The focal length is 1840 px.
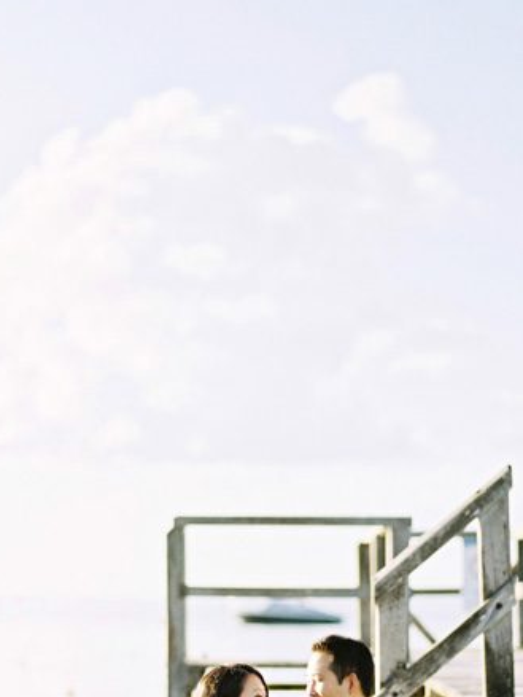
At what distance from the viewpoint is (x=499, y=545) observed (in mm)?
8413

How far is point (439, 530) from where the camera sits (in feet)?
27.3

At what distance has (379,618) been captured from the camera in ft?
27.9

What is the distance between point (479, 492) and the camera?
823 centimetres

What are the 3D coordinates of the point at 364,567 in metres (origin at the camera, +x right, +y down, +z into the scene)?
(0.86, 1.83, 15.30)

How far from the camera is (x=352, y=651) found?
6748 millimetres

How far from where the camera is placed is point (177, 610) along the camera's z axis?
13.7 metres

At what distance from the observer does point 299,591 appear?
1352 centimetres

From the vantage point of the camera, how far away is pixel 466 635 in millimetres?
8431

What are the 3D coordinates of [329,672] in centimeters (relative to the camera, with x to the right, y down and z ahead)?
(25, 119, 670)

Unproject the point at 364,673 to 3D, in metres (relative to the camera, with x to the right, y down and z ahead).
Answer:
(0.39, 1.21, 6.81)

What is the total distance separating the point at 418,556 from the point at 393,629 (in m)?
0.40

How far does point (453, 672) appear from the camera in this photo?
12551 mm
